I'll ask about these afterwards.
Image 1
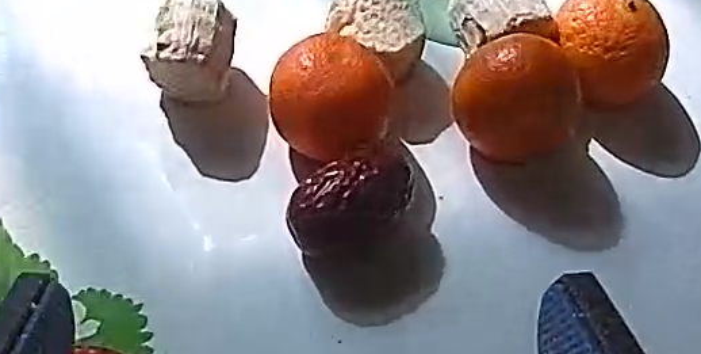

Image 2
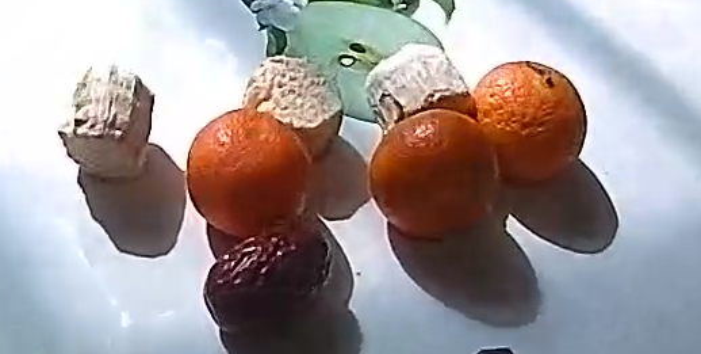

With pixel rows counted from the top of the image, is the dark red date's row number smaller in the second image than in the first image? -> no
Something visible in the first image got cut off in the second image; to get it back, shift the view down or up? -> down
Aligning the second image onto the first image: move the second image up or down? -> up
